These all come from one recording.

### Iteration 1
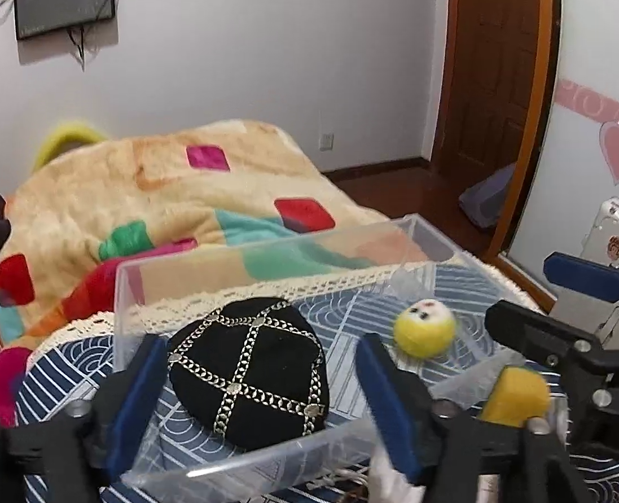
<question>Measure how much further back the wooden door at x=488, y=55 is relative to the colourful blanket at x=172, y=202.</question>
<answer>~102.4 centimeters</answer>

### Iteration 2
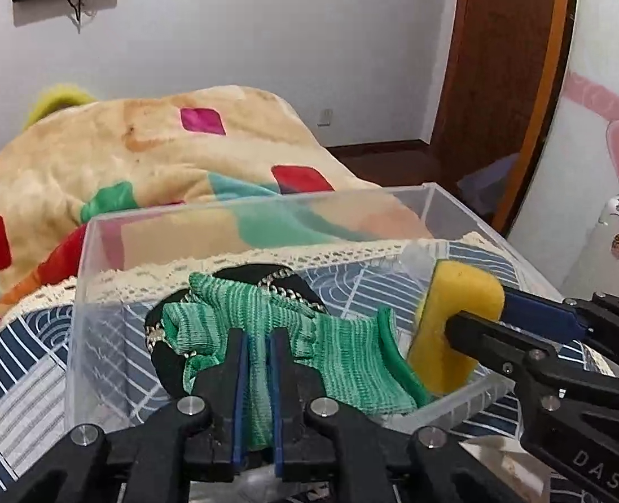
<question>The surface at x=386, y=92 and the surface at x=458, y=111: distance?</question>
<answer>~48.6 centimeters</answer>
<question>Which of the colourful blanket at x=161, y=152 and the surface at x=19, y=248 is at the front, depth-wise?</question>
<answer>The surface at x=19, y=248</answer>
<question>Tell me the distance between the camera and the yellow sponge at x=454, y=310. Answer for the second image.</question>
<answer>~14.5 centimeters</answer>
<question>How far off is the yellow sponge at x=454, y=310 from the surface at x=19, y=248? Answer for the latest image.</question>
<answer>~54.3 centimeters</answer>
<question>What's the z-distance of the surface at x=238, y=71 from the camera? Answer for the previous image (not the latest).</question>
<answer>~136.0 centimeters</answer>
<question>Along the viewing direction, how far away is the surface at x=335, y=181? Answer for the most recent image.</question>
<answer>~56.6 centimeters</answer>
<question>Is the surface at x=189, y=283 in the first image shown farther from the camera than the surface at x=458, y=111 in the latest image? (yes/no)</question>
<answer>No</answer>
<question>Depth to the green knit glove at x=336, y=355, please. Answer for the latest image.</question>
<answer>~13.8 centimeters</answer>
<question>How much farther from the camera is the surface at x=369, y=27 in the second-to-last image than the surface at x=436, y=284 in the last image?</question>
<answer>142.1 centimeters</answer>
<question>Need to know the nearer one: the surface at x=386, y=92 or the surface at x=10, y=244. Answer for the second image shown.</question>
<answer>The surface at x=10, y=244</answer>
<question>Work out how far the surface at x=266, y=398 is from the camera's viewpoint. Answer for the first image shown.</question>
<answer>~18.4 centimeters</answer>
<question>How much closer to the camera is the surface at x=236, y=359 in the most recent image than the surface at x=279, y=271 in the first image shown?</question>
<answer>21.5 centimeters</answer>
